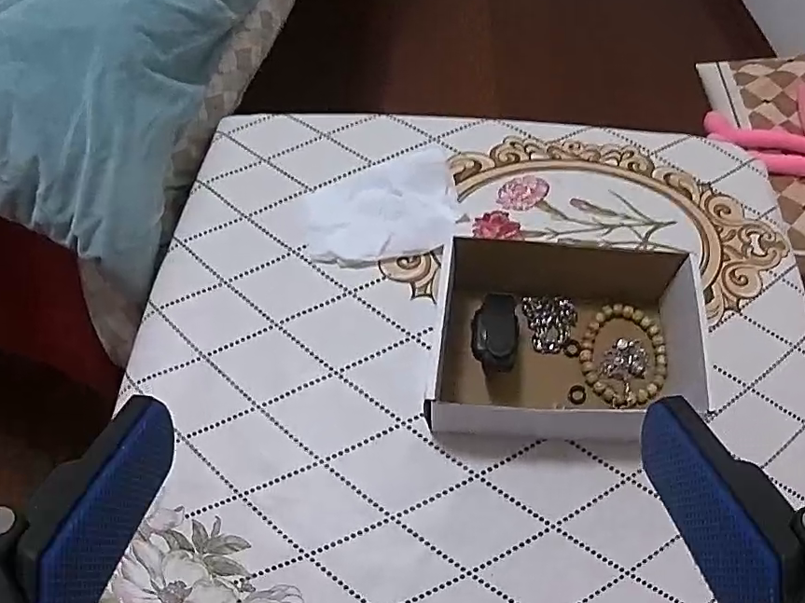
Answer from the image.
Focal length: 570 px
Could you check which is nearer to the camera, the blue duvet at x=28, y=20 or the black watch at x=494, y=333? the black watch
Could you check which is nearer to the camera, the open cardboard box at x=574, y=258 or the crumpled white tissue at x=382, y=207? the open cardboard box
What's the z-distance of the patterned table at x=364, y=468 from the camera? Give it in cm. 36.1 cm
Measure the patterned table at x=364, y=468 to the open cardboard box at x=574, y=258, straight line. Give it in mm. 204 mm
